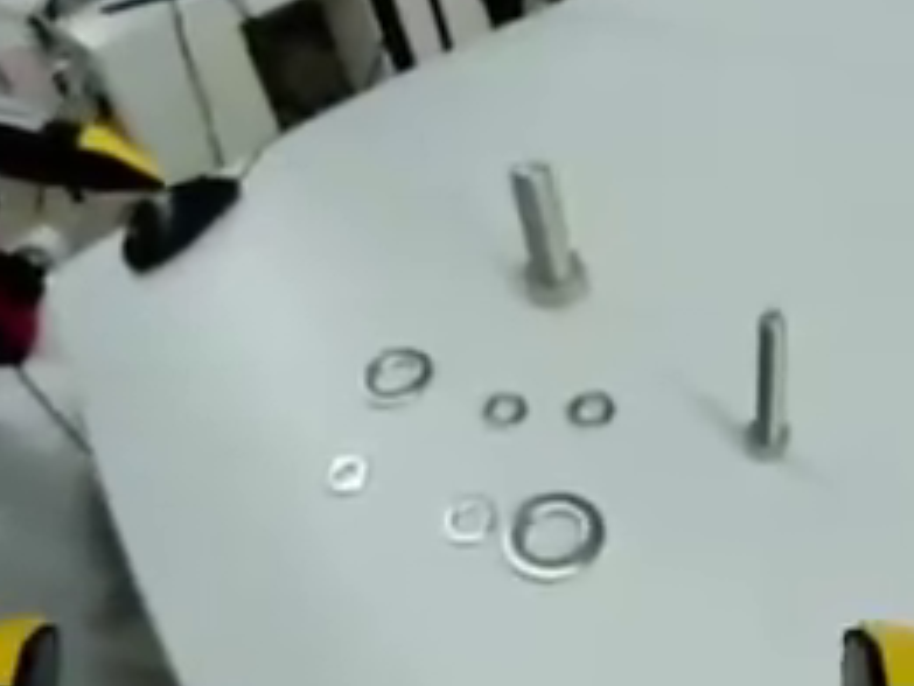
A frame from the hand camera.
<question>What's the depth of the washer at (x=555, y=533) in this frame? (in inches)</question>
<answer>Around 9.6 in.</answer>
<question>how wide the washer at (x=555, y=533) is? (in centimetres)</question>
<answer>Around 3.4 cm.</answer>
